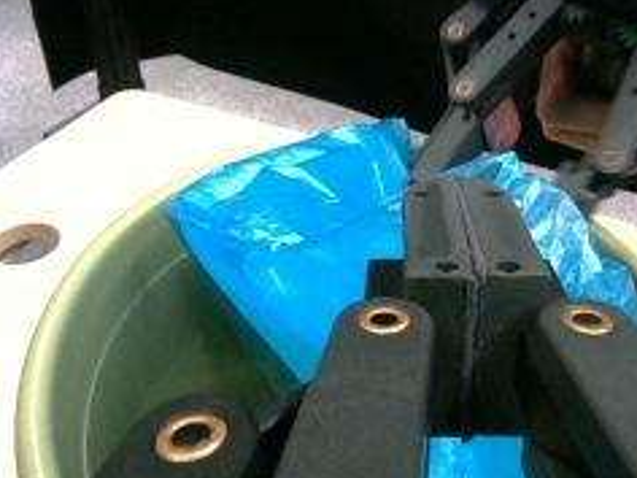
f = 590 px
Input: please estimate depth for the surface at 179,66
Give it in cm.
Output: 175.7
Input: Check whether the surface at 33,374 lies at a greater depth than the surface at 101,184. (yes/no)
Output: no
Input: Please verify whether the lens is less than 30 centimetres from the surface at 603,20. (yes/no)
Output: yes
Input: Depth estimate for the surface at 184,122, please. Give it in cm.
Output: 64.0
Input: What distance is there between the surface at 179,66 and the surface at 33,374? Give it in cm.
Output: 170.3
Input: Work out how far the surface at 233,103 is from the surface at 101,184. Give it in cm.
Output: 110.9
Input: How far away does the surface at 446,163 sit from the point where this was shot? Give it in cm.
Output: 20.5
